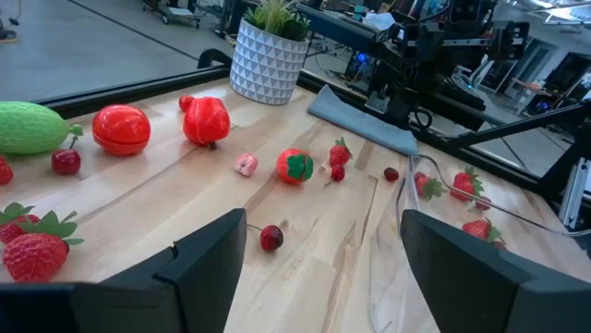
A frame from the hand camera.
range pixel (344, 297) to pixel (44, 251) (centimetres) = 22.2
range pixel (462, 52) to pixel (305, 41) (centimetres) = 27.6
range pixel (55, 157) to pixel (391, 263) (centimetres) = 33.3
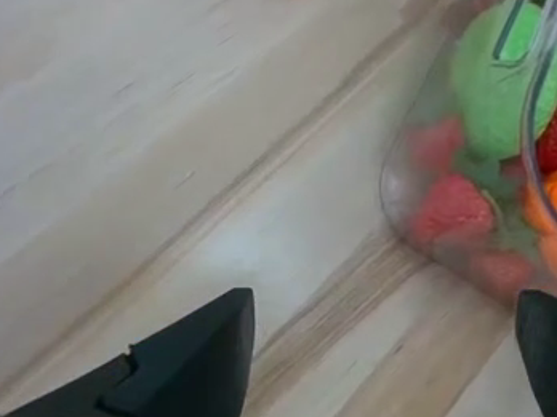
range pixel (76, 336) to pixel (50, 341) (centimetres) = 0.8
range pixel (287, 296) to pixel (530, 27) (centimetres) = 15.0
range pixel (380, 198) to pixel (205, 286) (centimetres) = 8.6
